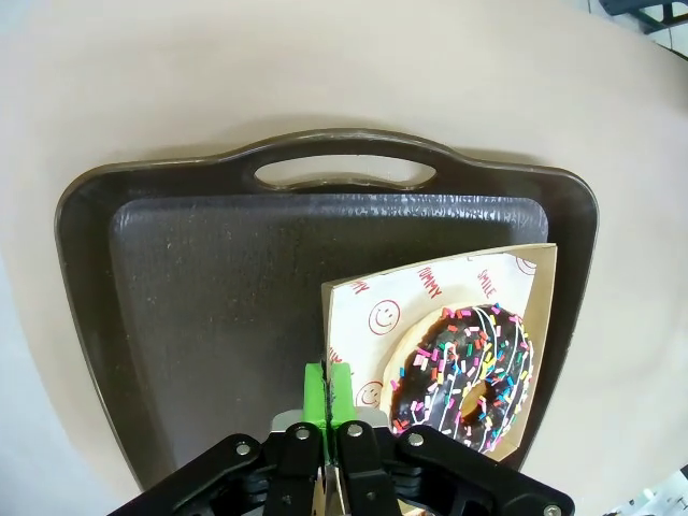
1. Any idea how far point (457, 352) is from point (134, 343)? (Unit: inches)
7 inches
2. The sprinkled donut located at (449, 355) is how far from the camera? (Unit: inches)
7 inches
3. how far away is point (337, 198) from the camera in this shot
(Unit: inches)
8 inches
